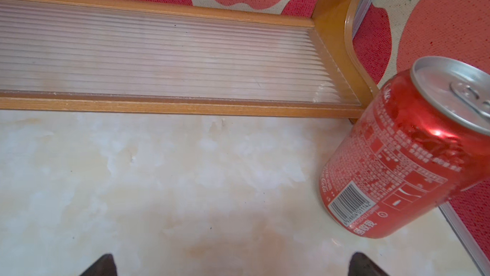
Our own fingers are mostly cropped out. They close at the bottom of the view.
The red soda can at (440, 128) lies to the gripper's right.
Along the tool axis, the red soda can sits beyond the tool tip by 4.4 cm.
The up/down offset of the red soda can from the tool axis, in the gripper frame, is 3.8 cm up.
